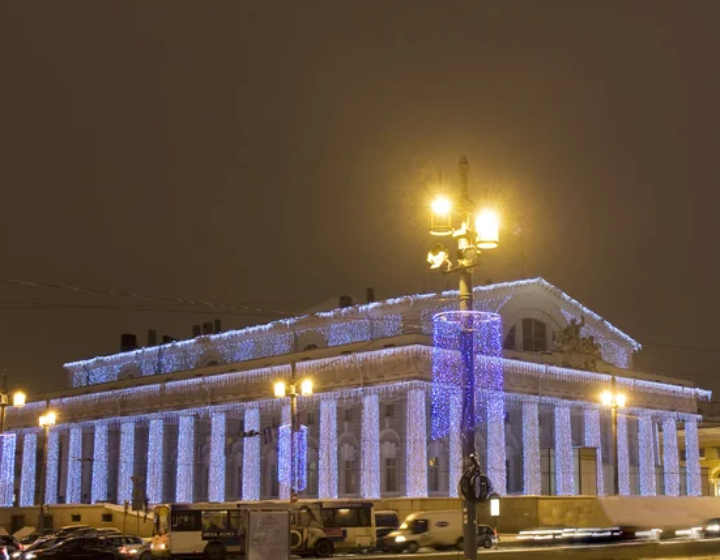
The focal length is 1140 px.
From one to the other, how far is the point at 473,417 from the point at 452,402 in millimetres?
42722

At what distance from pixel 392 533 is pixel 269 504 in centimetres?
735

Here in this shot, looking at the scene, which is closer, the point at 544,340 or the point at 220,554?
the point at 220,554

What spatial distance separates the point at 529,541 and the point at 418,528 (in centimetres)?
668

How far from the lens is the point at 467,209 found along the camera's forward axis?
70.9 ft

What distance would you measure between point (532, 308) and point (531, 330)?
4.78 feet

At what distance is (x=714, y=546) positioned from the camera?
3836cm

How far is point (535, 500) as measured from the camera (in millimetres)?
59415

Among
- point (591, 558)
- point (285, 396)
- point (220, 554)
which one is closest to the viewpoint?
point (591, 558)

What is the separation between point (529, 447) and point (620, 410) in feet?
36.0

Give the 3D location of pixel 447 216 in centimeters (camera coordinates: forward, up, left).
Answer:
(2189, 123, -168)

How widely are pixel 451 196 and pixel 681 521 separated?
36.1 m

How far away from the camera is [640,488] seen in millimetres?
78650

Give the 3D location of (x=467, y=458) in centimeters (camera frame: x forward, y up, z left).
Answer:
(2110, -332, -199)

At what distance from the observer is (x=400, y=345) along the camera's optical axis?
63189 mm

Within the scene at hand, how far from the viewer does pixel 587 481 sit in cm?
6995

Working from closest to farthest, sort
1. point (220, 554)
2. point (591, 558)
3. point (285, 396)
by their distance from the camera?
point (591, 558), point (220, 554), point (285, 396)

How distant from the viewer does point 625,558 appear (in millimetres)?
35384

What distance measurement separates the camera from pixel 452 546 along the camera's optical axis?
4700cm

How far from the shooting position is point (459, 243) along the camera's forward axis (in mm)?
21707

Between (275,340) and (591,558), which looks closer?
(591,558)

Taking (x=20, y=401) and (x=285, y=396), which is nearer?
(x=20, y=401)

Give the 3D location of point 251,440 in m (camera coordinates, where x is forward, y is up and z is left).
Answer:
(72.61, -10.25, 6.92)
